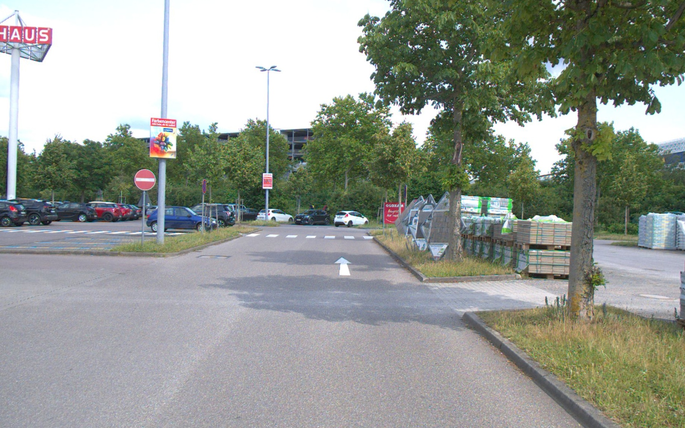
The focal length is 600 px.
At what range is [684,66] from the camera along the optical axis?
595 centimetres

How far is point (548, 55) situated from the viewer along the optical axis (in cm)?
737

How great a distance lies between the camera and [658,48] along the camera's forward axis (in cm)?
695

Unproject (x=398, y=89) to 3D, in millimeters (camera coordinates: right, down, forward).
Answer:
(1391, -2948, 14890)

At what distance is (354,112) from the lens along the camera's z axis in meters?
74.6

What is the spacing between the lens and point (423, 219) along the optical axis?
60.9 feet

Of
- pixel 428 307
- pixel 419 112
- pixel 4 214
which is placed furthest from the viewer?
pixel 4 214

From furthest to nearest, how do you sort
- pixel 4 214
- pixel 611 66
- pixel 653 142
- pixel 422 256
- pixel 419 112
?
pixel 653 142 → pixel 4 214 → pixel 422 256 → pixel 419 112 → pixel 611 66

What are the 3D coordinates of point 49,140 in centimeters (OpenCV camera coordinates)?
(-2385, -566, 4906)

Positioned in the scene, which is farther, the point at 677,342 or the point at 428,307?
the point at 428,307

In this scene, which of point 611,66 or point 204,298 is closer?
point 611,66

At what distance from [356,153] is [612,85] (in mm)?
66138

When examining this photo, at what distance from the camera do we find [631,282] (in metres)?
12.9

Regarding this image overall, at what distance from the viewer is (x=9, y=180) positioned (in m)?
71.9

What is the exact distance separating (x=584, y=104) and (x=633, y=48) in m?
0.75

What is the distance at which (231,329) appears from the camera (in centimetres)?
750

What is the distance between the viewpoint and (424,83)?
45.5 feet

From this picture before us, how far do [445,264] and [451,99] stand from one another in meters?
3.93

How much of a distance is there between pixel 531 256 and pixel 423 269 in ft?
8.11

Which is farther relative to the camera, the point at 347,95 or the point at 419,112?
the point at 347,95

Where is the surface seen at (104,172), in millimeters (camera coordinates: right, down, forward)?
(-21296, -3568, 53910)

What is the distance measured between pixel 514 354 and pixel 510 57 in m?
3.81

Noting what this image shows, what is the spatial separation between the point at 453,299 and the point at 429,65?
18.4 ft
